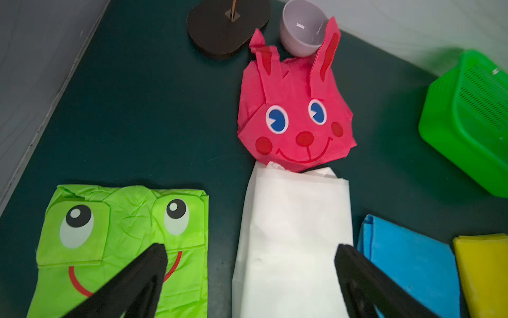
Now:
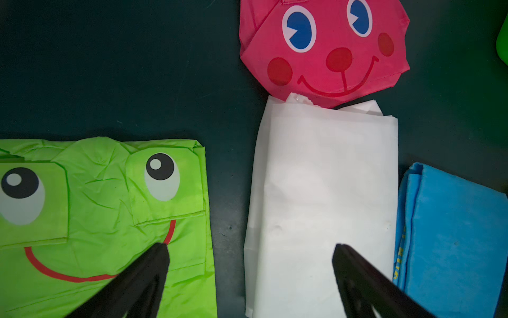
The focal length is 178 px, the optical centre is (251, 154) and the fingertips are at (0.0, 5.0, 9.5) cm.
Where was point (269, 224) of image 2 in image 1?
[252, 256]
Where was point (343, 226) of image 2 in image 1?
[309, 261]
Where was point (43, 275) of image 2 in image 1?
[76, 292]
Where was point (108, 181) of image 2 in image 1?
[138, 217]
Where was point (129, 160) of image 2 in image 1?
[155, 203]
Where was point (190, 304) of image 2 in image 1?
out of view
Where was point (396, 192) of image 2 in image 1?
[351, 237]
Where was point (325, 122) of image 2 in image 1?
[294, 182]
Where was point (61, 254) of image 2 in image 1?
[94, 274]
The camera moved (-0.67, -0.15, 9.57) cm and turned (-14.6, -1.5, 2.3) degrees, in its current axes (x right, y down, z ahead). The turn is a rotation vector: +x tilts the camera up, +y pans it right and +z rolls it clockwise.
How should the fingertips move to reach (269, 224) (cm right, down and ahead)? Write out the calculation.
In image 1: (252, 256)
Lens distortion: small, but non-square pixels can throw off triangulation
Depth ~ 19.7 cm
Right of the camera ~ 1.9 cm
Down from the camera ~ 7.2 cm
From the fingertips = (right, down, depth) - fingertips = (1.9, 7.2, 19.7) - (0.0, 5.0, 9.5) = (1.9, 2.2, 10.2) cm
If I closed now, would that point be between the fingertips? no
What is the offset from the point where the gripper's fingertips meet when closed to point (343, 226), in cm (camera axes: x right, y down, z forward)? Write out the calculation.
In image 1: (309, 261)
Lens distortion: small
With the camera's turn undone = (309, 261) rotated by (14.6, 1.5, -2.3) degrees = (311, 205)
Parallax in x = 311 - 343 = -32 px
Pixels from centre = 311 - 251 = 60 px
Depth = (focal length * move right - pixels from centre * move ahead) / parallax = (178 * (-0.67) - 60 * 9.57) / (-32) = (-119.26 - 574.2) / (-32) = -693.46 / (-32) = 21.7 cm
Right of the camera ~ 11.2 cm
Down from the camera ~ 8.2 cm
From the fingertips = (right, down, depth) - fingertips = (11.2, 8.2, 21.7) - (0.0, 5.0, 9.5) = (11.2, 3.2, 12.2) cm
If I closed now, would that point be between the fingertips? no
